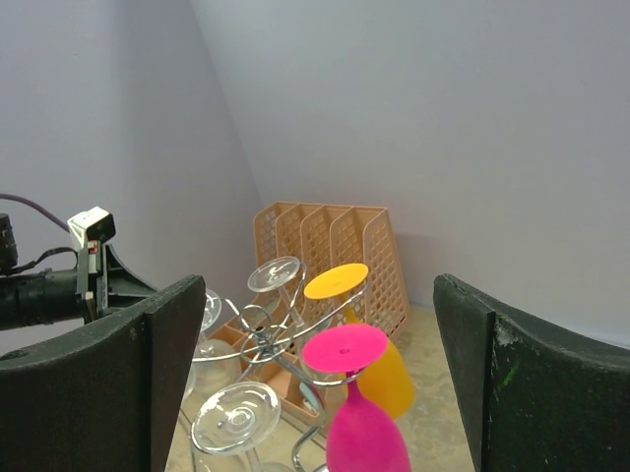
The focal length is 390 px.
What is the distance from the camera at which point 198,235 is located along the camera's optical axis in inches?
37.45

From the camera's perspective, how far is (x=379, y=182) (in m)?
0.817

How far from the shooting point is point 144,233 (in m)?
0.851

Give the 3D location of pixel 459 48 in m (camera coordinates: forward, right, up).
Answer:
(0.599, 0.216, 0.302)

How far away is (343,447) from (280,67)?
0.745 metres

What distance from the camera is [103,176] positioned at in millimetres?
782

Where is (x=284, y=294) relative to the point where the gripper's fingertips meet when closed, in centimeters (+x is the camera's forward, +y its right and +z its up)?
(30.0, -4.1, -4.6)

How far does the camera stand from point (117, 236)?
2.660 feet

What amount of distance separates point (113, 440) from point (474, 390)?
95 millimetres

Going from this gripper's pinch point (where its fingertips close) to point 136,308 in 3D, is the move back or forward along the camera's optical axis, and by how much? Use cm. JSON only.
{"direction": "back", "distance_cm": 4.1}

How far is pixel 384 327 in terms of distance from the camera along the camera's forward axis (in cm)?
77.3

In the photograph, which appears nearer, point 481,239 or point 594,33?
point 594,33

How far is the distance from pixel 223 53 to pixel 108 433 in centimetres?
96.7

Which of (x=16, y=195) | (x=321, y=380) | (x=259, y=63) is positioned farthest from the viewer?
(x=259, y=63)

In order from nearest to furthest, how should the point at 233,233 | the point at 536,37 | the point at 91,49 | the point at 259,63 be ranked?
1. the point at 536,37
2. the point at 91,49
3. the point at 259,63
4. the point at 233,233

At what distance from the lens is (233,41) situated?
0.867 metres

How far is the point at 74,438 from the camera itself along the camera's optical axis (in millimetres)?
73

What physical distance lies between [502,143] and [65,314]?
0.658 metres

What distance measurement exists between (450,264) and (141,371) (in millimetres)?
779

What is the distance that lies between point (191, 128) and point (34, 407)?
93.7 cm

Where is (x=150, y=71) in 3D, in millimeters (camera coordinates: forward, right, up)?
(830, -372, 369)

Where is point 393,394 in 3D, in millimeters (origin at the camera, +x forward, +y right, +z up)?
(427, 80, -170)

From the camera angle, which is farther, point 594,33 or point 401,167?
point 401,167

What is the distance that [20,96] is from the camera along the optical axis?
0.672 metres

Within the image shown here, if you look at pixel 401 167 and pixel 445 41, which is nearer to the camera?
pixel 445 41

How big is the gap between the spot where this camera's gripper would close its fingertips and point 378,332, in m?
0.211

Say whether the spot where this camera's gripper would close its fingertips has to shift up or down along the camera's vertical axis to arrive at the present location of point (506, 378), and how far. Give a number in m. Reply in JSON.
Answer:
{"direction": "down", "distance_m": 0.017}
